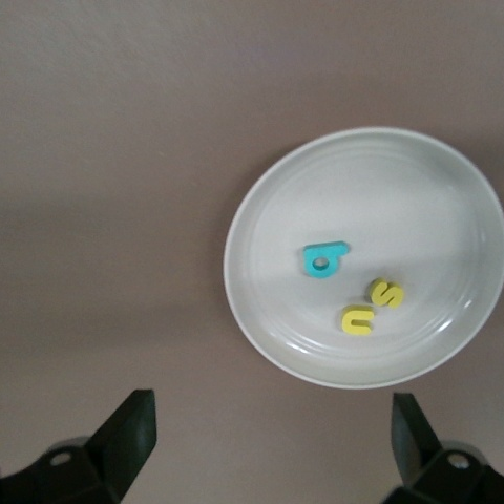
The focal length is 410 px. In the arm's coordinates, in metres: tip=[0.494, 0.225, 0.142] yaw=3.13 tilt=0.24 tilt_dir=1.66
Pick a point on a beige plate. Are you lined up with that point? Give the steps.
Beige plate: pixel (281, 210)
Where the gripper would land: (282, 265)
Gap right in the image ≈ 0.002 m
Gap up in the image ≈ 0.043 m
Image right, in the arm's axes = (cos(yaw), sin(yaw)) = (cos(3.13), sin(3.13)) = (-1.000, 0.012)
Image up, in the arm's axes = (-sin(yaw), cos(yaw)) = (-0.012, -1.000)
Move = gap right * image right + gap up * image up = 0.002 * (-1.000, 0.012) + 0.043 * (-0.012, -1.000) = (-0.003, -0.043) m
Target = tip + move = (0.494, 0.225) + (-0.003, -0.043) = (0.491, 0.182) m
Distance to move = sqrt((-0.003)^2 + (-0.043)^2) = 0.043 m
Lined up (within 0.02 m)? 0.043 >= 0.02, so no
